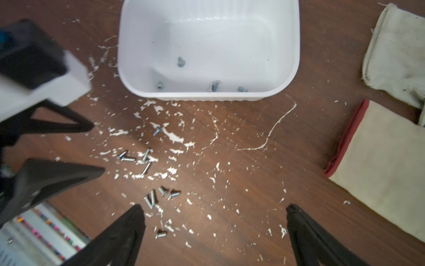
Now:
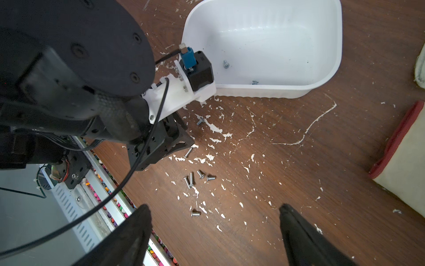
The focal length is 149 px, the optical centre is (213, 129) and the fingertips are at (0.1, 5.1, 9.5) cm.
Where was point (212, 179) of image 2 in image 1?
[176, 194]
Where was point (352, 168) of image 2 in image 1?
[311, 167]
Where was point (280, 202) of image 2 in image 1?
[247, 208]
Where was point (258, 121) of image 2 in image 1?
[221, 126]
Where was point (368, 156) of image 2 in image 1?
[324, 154]
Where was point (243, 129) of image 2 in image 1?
[206, 136]
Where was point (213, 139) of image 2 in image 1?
[174, 150]
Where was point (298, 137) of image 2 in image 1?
[261, 141]
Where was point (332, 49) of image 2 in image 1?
[290, 49]
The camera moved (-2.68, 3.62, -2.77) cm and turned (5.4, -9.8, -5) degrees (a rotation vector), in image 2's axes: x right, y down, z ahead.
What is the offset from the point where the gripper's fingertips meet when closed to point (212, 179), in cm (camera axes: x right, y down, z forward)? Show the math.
Same point in image 1: (176, 194)
Lens distortion: small
Without the rotation = (176, 194) rotated by (-5.4, 9.8, 5) degrees = (195, 207)
Parallax in y = 207 - 179 = 28 px
Pixels from centre = 207 - 129 = 78 px
Depth = (focal length · move down - pixels from centre · move ahead) / parallax = (149 · 3.62 - 78 · (-2.77)) / 28 = (539.38 - (-216.06)) / 28 = 755.44 / 28 = 27.0 cm
Right of the camera ≈ -0.2 cm
Down from the camera ≈ 8.5 cm
Offset = (right, down, depth) - fingertips = (-0.2, 8.5, 27.0) - (0.1, 5.1, 9.5) = (-0.3, 3.4, 17.5) cm
Between the fingers? no
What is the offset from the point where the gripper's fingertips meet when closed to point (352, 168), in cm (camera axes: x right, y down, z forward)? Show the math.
Same point in image 1: (311, 167)
Lens distortion: small
Without the rotation = (311, 167) rotated by (-5.4, 9.8, 5) degrees = (352, 201)
Parallax in y = 201 - 168 = 33 px
Pixels from centre = 201 - 129 = 72 px
Depth = (focal length · move down - pixels from centre · move ahead) / parallax = (149 · 3.62 - 72 · (-2.77)) / 33 = (539.38 - (-199.44)) / 33 = 738.82 / 33 = 22.4 cm
Right of the camera ≈ 20.9 cm
Down from the camera ≈ 5.6 cm
Offset = (right, down, depth) - fingertips = (20.9, 5.6, 22.4) - (0.1, 5.1, 9.5) = (20.8, 0.5, 12.9) cm
Between the fingers? no
